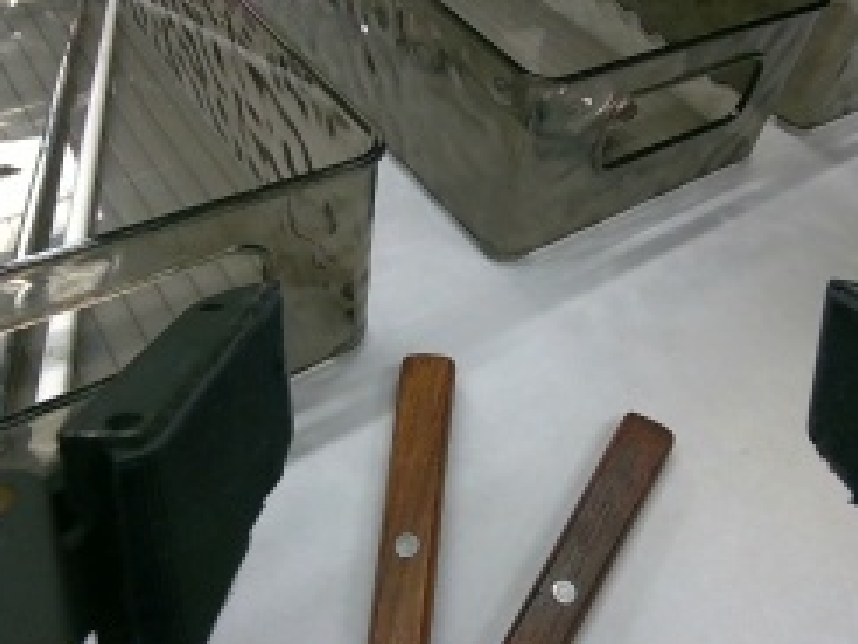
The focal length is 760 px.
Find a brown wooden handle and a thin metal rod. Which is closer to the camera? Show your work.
Brown wooden handle: at (541, 631), depth ≈ 17.7 cm
Thin metal rod: at (36, 218), depth ≈ 25.4 cm
Comparison: 17.7 < 25.4
Closer: brown wooden handle
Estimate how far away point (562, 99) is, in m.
0.227
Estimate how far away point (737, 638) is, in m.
0.191
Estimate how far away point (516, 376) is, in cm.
24.0
